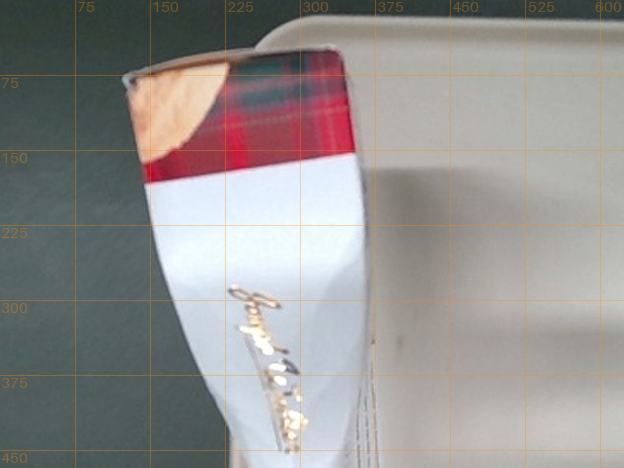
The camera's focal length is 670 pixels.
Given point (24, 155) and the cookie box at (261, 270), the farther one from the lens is point (24, 155).
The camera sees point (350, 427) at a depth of 124 mm.
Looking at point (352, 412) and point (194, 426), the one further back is point (194, 426).
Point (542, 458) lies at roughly 268 mm from the camera.
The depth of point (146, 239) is 291 mm.
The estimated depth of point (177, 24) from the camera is 294 mm.
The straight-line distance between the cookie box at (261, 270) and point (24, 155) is 212 mm.
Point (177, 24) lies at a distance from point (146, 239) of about 90 mm.
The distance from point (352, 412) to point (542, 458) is 180 mm.
